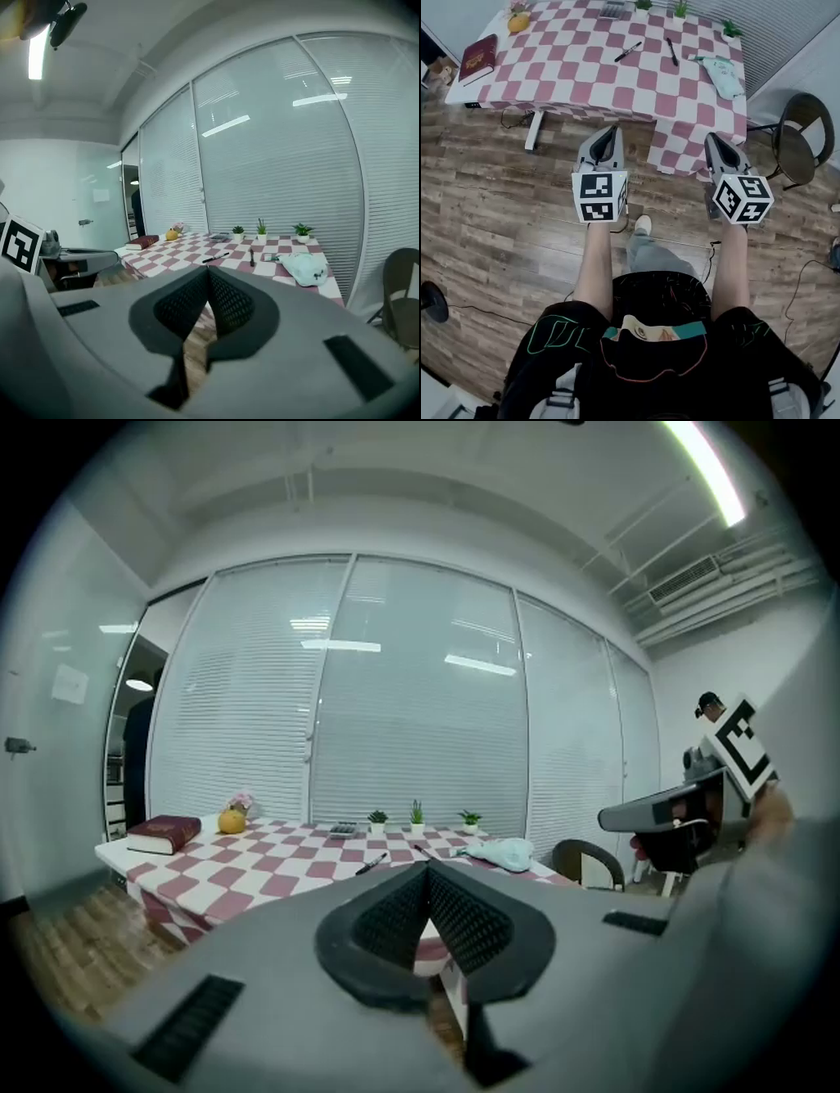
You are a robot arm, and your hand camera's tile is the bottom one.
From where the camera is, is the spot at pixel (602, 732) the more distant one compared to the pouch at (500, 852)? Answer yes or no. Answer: Yes.
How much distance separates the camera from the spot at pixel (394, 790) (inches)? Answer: Approx. 34.2 inches.
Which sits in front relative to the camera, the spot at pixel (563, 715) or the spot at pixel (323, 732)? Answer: The spot at pixel (323, 732).
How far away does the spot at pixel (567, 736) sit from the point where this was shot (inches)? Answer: Approx. 42.8 inches.
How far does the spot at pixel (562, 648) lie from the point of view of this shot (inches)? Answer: Approx. 45.3 inches.
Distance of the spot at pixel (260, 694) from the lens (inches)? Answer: Approx. 29.8 inches.
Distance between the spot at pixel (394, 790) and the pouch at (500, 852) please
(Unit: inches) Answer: Approx. 20.8 inches.
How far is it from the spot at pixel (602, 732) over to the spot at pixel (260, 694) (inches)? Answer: Approx. 85.1 inches.
